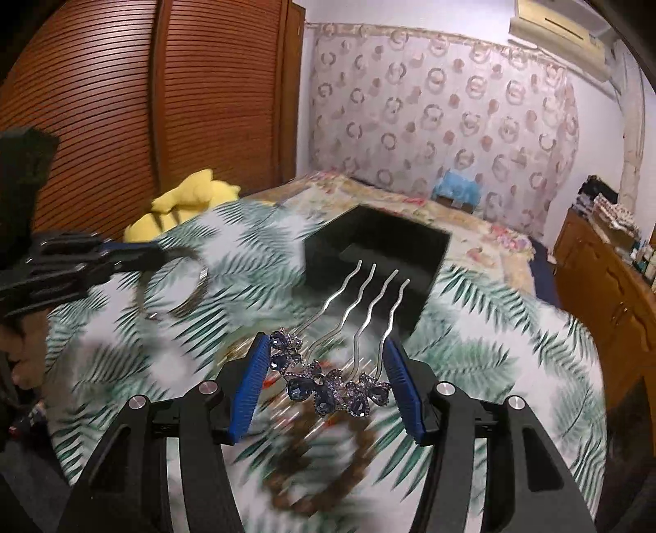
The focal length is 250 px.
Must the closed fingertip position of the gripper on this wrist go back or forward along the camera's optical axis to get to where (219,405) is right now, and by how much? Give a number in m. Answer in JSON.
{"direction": "back", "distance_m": 0.059}

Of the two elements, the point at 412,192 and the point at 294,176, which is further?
the point at 294,176

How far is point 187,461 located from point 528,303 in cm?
37.8

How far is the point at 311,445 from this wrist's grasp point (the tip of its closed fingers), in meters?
0.082

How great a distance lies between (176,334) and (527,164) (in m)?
2.199

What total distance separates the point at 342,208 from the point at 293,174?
1409 millimetres

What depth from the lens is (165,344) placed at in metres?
0.199

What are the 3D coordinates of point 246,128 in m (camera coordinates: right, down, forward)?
(-0.393, -0.727, 1.038)

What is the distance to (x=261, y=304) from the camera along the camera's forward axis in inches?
9.91

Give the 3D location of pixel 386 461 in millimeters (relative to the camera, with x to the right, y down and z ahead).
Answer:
(40, 126, 136)

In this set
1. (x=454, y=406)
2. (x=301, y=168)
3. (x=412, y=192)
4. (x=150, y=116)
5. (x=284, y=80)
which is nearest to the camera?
(x=454, y=406)

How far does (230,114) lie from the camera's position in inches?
36.03

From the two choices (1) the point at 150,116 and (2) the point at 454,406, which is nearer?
(2) the point at 454,406

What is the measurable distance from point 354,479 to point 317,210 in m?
1.101

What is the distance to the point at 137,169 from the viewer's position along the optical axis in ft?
2.228

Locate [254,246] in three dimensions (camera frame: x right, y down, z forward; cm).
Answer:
(-10.0, -4.2, 33.9)

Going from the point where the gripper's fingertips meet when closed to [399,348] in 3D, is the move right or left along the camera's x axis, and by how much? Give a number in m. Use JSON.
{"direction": "right", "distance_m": 0.030}

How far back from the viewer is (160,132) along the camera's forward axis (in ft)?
2.200

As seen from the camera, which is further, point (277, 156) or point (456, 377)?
point (277, 156)

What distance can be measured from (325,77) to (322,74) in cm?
4.6

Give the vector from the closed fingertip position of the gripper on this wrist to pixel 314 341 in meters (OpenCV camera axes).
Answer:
(-0.012, 0.021, 0.091)

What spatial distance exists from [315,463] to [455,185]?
204.7cm

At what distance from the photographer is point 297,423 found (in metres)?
0.156

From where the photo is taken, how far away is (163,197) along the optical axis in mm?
593

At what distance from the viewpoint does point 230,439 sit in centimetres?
6.1

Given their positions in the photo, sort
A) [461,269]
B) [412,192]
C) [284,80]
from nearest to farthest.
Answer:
1. [461,269]
2. [284,80]
3. [412,192]

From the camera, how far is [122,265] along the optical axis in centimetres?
12.8
